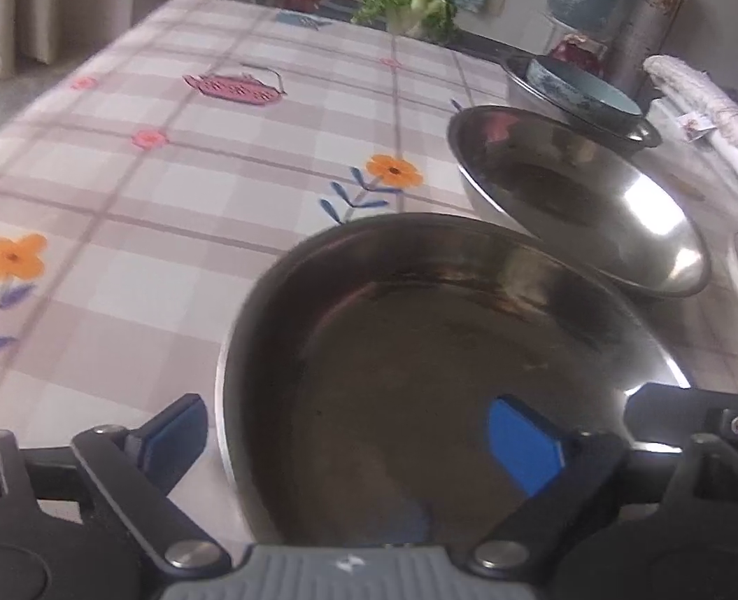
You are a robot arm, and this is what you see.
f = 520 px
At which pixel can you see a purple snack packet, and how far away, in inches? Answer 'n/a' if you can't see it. n/a
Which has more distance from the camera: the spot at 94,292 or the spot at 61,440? the spot at 94,292
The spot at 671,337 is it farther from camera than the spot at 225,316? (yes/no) yes
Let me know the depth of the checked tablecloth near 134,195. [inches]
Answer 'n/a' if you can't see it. 9.4 inches
